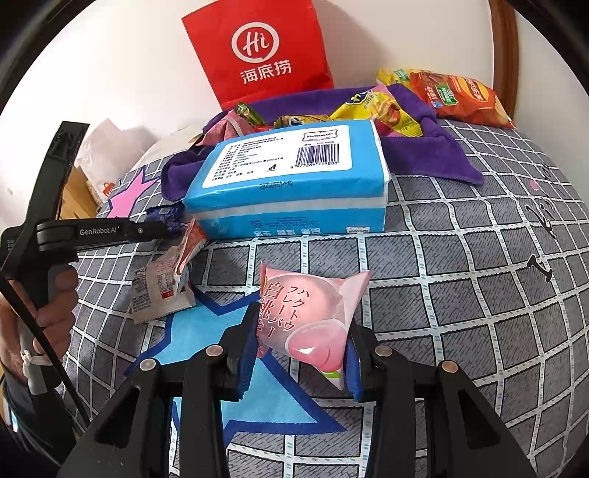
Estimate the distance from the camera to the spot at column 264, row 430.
3.9 inches.

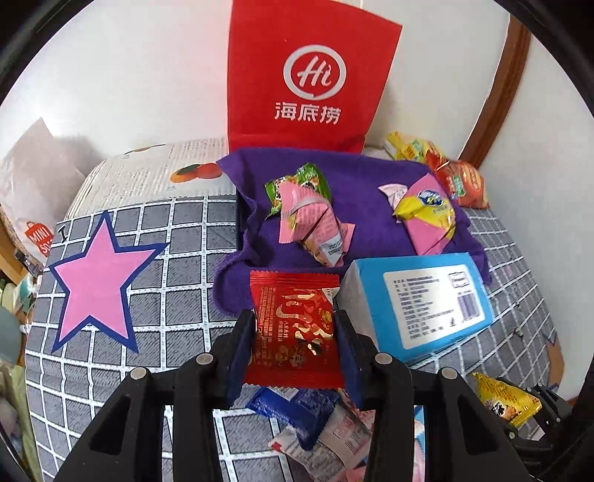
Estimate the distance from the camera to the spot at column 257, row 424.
5.6 inches.

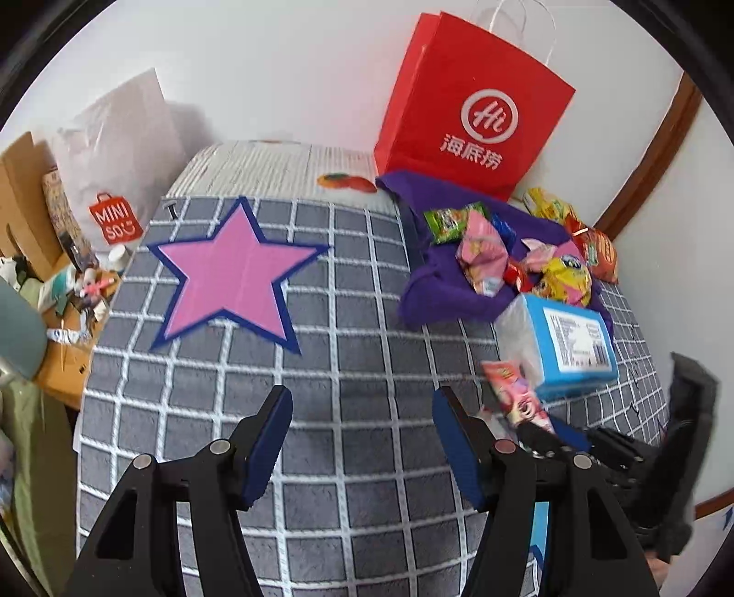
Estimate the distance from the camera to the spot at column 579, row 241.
15.4 inches.

